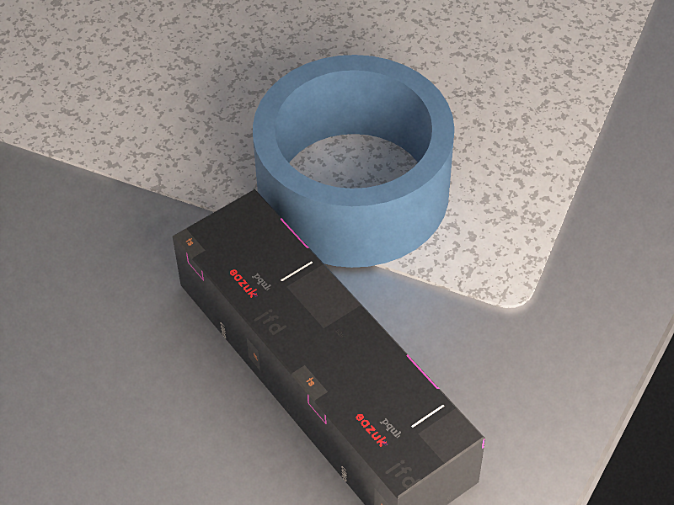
Given the surface at column 336, row 61 and the box at column 327, row 358, return the one farther from the camera.
the surface at column 336, row 61

Given the surface at column 422, row 461 and the surface at column 452, row 25, return the one farther from the camera.
the surface at column 452, row 25

Please report the distance between the lens and the surface at column 441, row 124. Give it in centimeters.
68.0 centimetres

Give the depth of the surface at column 143, row 165 relative to the camera. Give it in centimeters.
73.0 centimetres

What depth does the camera see the surface at column 291, row 279 at? Give it in centimeters.
63.8 centimetres

How much distance separates the camera from the surface at column 270, row 197? Give it in centimeters.
67.9 centimetres

